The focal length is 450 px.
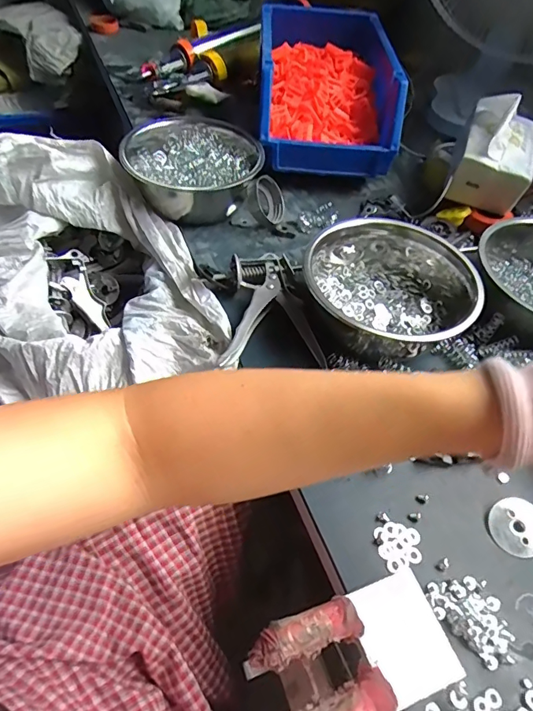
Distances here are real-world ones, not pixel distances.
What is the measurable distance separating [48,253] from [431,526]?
562mm

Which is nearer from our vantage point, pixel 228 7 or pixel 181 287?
pixel 181 287

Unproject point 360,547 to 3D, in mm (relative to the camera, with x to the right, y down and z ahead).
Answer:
(76, 156, 367)

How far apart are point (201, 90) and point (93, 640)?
702 millimetres

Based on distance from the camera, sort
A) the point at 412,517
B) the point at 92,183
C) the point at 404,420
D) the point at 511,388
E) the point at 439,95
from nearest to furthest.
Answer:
the point at 511,388, the point at 404,420, the point at 412,517, the point at 92,183, the point at 439,95

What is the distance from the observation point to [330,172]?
24.81 inches

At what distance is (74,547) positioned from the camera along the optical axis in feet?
1.40

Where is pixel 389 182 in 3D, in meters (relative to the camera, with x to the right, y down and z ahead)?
(0.190, -0.267, 0.698)

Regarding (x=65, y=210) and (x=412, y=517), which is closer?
(x=412, y=517)

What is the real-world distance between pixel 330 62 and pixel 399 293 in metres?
0.39

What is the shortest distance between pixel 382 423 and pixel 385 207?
50.2cm

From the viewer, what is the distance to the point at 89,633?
385mm

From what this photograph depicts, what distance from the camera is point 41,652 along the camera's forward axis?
1.193 feet

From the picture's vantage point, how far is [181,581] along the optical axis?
1.440 feet

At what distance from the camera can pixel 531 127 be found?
0.60 metres

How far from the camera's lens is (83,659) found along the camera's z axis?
14.80 inches

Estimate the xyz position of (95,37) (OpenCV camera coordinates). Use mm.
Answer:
(-305, -567, 808)

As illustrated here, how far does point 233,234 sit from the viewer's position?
0.60 meters

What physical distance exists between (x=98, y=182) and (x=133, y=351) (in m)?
0.25

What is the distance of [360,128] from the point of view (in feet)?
2.11

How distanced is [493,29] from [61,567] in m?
0.98

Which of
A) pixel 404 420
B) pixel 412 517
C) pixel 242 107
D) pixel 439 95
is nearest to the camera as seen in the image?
pixel 404 420

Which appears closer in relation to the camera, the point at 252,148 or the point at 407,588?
the point at 407,588
